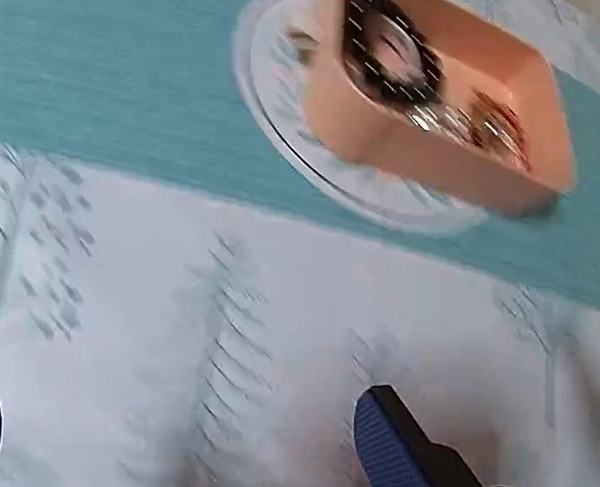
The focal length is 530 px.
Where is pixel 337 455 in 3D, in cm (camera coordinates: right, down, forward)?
(2.1, 9.9, 23.4)

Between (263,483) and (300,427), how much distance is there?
31 mm

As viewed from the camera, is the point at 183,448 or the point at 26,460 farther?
the point at 183,448

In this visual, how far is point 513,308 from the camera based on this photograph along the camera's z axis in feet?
1.004

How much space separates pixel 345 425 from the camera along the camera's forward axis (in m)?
0.241

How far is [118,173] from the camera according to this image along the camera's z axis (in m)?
0.246

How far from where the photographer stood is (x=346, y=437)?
23.9 centimetres

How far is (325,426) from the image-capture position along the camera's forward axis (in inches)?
9.35

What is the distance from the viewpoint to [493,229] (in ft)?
1.058

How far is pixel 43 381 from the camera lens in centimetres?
19.8

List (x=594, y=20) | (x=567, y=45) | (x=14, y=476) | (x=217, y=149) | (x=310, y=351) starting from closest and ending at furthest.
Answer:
(x=14, y=476) → (x=310, y=351) → (x=217, y=149) → (x=567, y=45) → (x=594, y=20)

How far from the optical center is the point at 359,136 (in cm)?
27.6

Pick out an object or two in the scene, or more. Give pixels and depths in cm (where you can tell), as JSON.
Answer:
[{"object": "pink tray", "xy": [380, 124], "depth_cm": 26.5}, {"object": "black bead bracelet", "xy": [388, 60]}]

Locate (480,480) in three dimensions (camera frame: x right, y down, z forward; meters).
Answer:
(0.106, 0.126, 0.258)

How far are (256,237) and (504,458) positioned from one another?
0.189 m

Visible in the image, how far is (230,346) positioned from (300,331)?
0.118 feet

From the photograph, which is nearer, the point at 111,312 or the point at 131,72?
the point at 111,312

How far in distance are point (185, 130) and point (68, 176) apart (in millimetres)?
67
